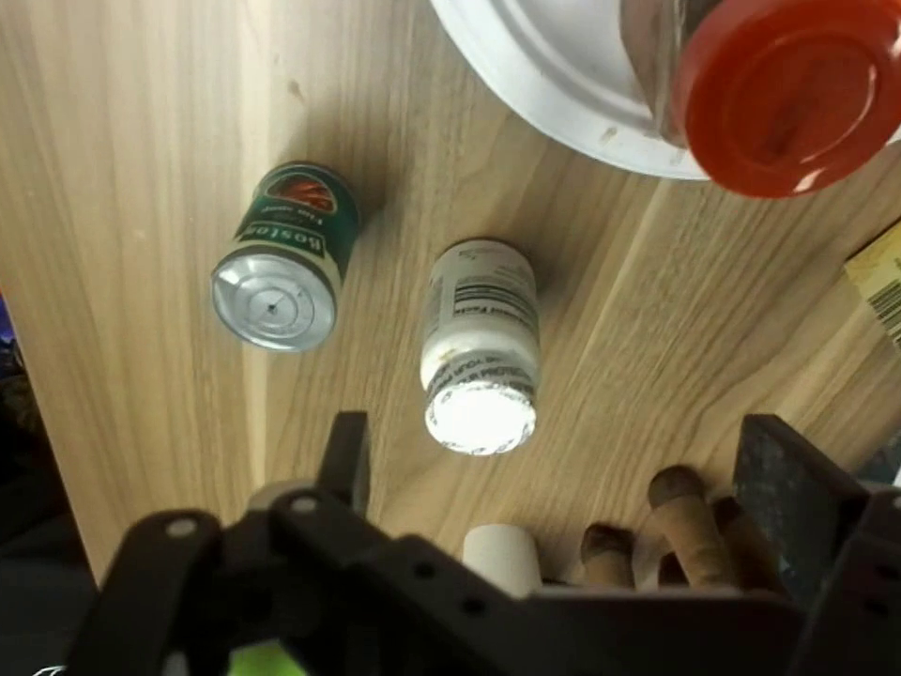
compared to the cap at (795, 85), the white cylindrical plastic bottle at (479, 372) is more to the left in this shot.
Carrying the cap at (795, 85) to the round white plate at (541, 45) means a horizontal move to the left in the frame.
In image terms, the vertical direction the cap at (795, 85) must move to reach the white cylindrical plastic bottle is down.
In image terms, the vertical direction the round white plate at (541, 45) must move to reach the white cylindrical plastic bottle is down.
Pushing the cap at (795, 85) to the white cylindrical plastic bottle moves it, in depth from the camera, farther
